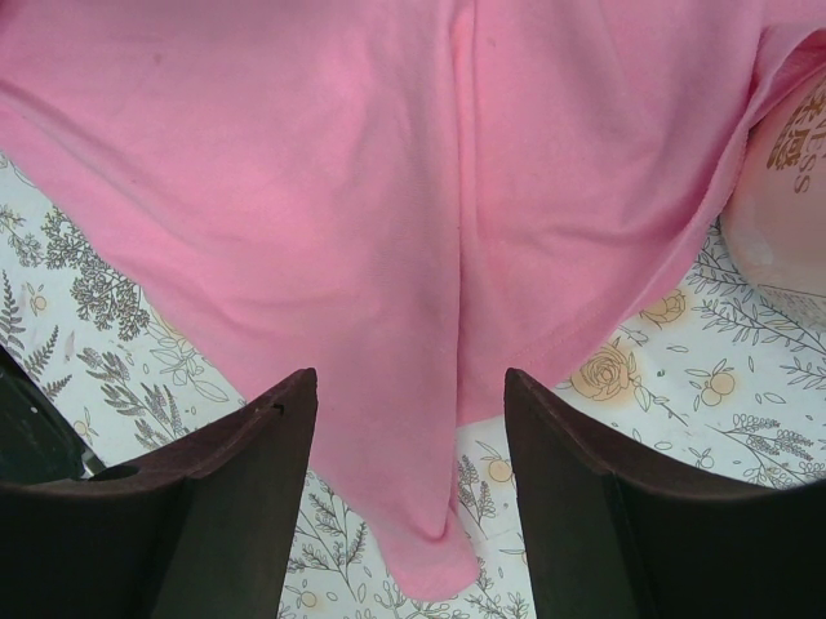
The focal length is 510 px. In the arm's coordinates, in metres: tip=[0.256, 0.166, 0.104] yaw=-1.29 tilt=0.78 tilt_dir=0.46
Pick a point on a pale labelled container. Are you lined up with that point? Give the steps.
Pale labelled container: at (776, 212)
Spot straight below the gripper: (440, 341)
Gap right in the image ≈ 0.116 m
Gap up in the image ≈ 0.051 m
Image right, in the arm's axes = (cos(yaw), sin(yaw)) = (cos(-1.29), sin(-1.29)) = (0.277, -0.961)
Image up, in the arm's axes = (-sin(yaw), cos(yaw)) = (0.961, 0.277)
Move = gap right × image right + gap up × image up = 0.116 × (0.277, -0.961) + 0.051 × (0.961, 0.277) = (0.081, -0.097) m
Target = tip + move = (0.256, 0.166) + (0.081, -0.097) = (0.337, 0.069) m
Distance to move = √(0.081² + (-0.097)²) = 0.126 m
Lined up (within 0.02 m)? 0.126 ≥ 0.02, so no
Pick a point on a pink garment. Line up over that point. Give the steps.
Pink garment: at (405, 199)
Spot straight below the gripper: (440, 341)
Gap right in the image ≈ -0.016 m
Gap up in the image ≈ 0.062 m
Image right, in the arm's axes = (cos(yaw), sin(yaw)) = (cos(-1.29), sin(-1.29)) = (0.277, -0.961)
Image up, in the arm's axes = (-sin(yaw), cos(yaw)) = (0.961, 0.277)
Move = gap right × image right + gap up × image up = -0.016 × (0.277, -0.961) + 0.062 × (0.961, 0.277) = (0.055, 0.033) m
Target = tip + move = (0.256, 0.166) + (0.055, 0.033) = (0.311, 0.199) m
Distance to move = √(0.055² + 0.033²) = 0.064 m
Lined up to begin with (within 0.02 m)? 0.064 ≥ 0.02, so no
